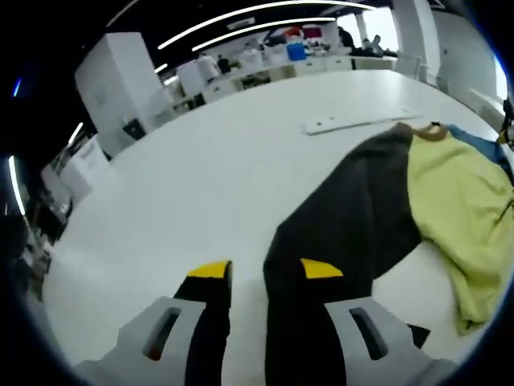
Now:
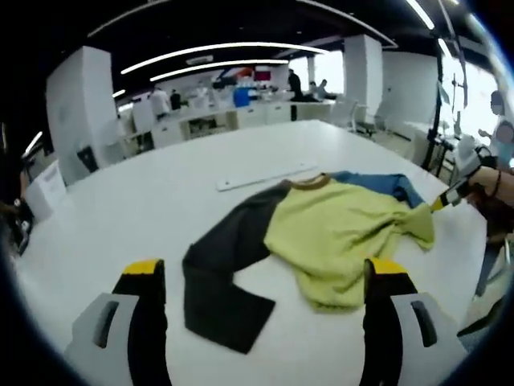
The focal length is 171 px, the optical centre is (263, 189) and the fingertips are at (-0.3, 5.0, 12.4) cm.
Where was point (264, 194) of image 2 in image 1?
[382, 139]
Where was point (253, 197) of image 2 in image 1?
[370, 142]
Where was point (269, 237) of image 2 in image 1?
[413, 204]
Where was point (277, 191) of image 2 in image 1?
[398, 137]
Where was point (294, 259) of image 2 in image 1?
[451, 247]
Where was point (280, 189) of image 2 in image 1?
[401, 134]
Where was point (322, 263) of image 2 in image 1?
[481, 257]
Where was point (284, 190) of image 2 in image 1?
[406, 136]
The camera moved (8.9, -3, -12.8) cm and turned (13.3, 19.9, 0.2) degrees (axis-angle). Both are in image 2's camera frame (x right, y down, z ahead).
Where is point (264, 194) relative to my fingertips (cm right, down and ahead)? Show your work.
Same point in image 1: (382, 139)
Lens distortion: too large to triangulate
Depth ≈ 37.8 cm
Right of the camera ≈ 0.3 cm
Down from the camera ≈ 0.9 cm
Offset = (right, down, depth) - fingertips = (0.3, 0.9, 37.8) - (-0.3, 5.0, 12.4) = (0.6, -4.1, 25.4) cm
Between the fingers? no
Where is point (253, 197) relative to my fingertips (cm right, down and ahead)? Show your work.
Same point in image 1: (370, 142)
Lens distortion: too large to triangulate
Depth ≈ 37.2 cm
Right of the camera = (x - centre x) × depth / focal length = (253 - 263) × 37.2 / 171 = -2.2 cm
Down from the camera = (y - centre y) × depth / focal length = (197 - 189) × 37.2 / 171 = 1.7 cm
Offset = (right, down, depth) - fingertips = (-2.2, 1.7, 37.2) - (-0.3, 5.0, 12.4) = (-1.9, -3.3, 24.8) cm
Between the fingers? no
